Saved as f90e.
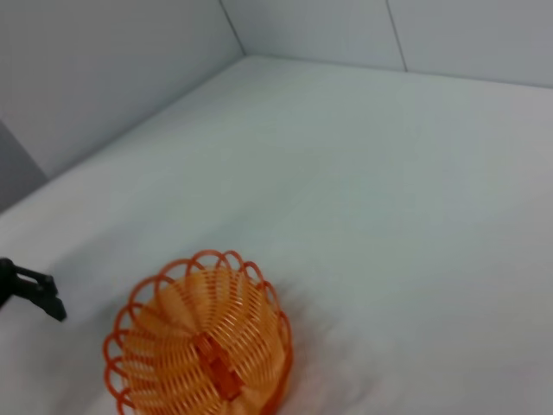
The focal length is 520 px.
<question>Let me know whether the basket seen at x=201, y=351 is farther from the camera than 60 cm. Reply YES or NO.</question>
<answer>NO</answer>
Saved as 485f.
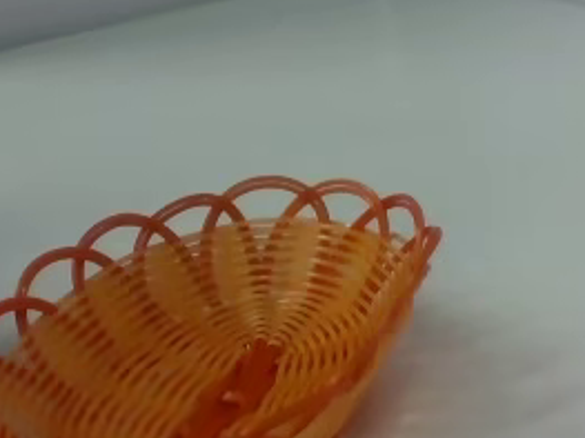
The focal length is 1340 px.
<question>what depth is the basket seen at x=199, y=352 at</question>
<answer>40.6 cm from the camera.</answer>
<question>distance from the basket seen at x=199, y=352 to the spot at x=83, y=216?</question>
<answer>Roughly 18.8 cm in a straight line.</answer>
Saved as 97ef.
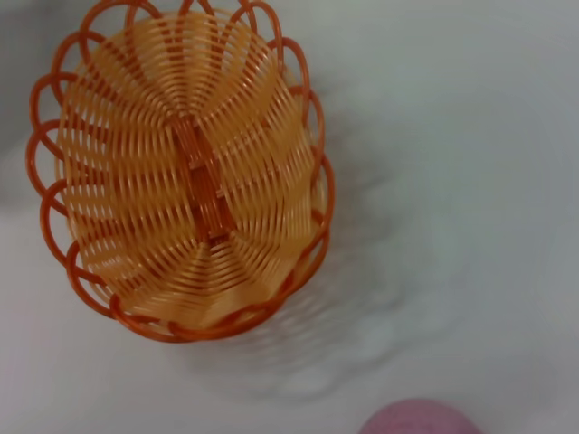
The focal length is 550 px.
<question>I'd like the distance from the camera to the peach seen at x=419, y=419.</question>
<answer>19.9 cm, roughly.</answer>
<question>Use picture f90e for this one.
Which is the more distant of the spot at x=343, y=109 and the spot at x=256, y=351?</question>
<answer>It would be the spot at x=343, y=109.</answer>
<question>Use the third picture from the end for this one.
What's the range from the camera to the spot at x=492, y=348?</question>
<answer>I'd say 30.1 cm.</answer>
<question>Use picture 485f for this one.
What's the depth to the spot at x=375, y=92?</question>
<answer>Estimated at 69.1 cm.</answer>
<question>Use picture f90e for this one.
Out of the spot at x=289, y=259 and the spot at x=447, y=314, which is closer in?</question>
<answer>The spot at x=447, y=314 is in front.</answer>
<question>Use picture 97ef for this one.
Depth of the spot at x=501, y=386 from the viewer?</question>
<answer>It's roughly 21.3 cm from the lens.</answer>
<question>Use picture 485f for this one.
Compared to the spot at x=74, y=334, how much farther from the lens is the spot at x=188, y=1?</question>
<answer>The gap is 53.4 cm.</answer>
